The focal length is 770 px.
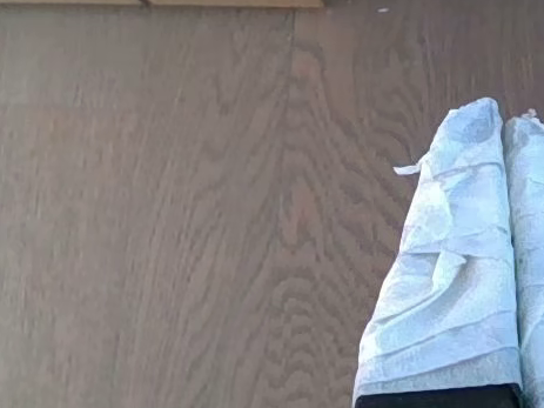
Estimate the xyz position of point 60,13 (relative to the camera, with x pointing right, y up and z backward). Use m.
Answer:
(-0.184, 0.171, -0.724)

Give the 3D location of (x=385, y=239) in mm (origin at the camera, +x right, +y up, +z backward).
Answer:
(99, -30, -658)

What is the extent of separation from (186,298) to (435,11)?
333 mm

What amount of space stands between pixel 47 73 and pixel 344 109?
0.26m

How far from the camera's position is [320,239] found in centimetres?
67.0

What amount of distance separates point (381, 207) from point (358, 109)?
0.293ft

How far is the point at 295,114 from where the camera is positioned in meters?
0.68

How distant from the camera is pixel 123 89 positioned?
27.90 inches

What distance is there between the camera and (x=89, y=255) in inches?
27.60

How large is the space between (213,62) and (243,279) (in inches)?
7.60

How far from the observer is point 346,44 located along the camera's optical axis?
0.68 metres

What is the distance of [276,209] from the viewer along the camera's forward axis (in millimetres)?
678

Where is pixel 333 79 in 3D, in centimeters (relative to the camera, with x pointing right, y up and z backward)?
(5.6, 11.1, -68.3)

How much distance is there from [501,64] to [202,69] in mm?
266

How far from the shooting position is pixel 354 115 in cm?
67.7

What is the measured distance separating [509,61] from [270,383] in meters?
0.35

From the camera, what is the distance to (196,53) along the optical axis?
0.70 meters

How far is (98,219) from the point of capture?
0.70m
